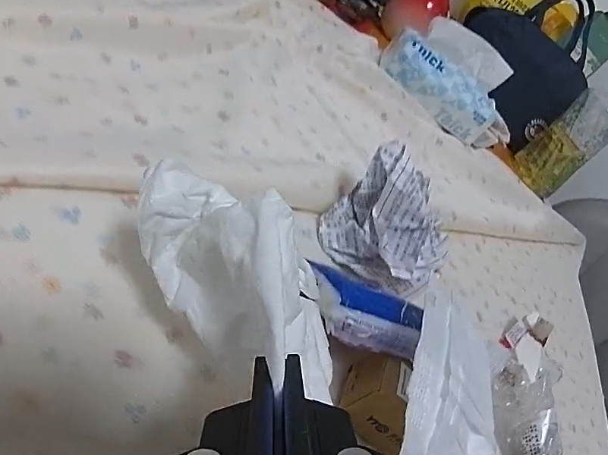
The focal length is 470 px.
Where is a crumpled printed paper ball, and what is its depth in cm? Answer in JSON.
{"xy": [387, 221], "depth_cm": 23.1}
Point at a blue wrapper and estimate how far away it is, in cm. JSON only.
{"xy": [367, 309], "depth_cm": 17.6}
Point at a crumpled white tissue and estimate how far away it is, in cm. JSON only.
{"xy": [227, 260], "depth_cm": 13.4}
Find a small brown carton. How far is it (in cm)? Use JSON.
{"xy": [375, 408], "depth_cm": 17.6}
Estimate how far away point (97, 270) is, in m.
0.17
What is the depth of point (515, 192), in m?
0.48
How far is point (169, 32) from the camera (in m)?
0.27
